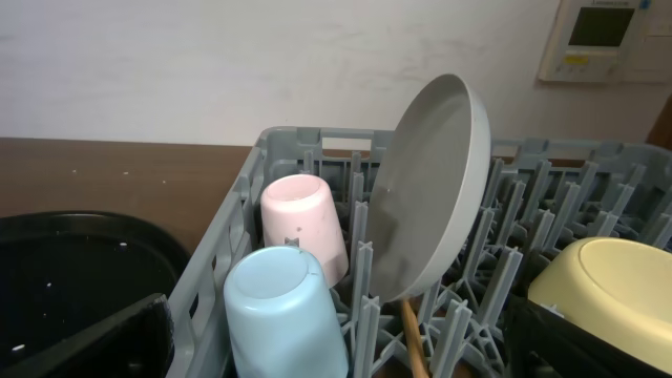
* **depth reading for the surface at (191, 59) (cm):** 55.5
* **farther from camera (the surface at (655, 180) vs the surface at (76, 83)):** surface at (76, 83)
* **the surface at (382, 137) / the surface at (652, 135) distance (cm):** 54.1
* **the surface at (18, 158) distance from lens (cm):** 55.2
* **dist the surface at (655, 180) to the surface at (191, 59) (cm):** 66.3
